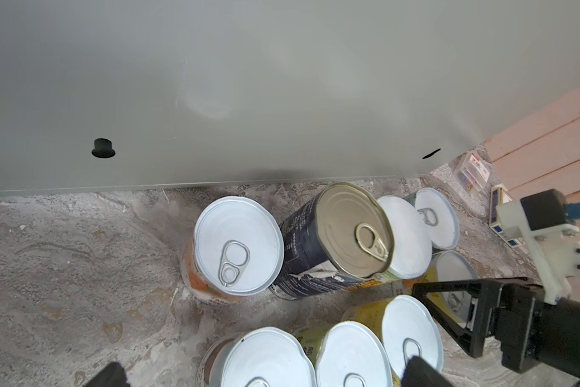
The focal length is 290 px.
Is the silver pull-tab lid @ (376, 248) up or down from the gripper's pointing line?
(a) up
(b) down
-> (b)
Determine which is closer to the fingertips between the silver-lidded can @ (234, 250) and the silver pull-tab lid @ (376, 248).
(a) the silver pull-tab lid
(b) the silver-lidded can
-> (b)
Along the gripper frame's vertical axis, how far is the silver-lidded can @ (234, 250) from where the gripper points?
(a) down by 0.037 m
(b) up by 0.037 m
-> (a)
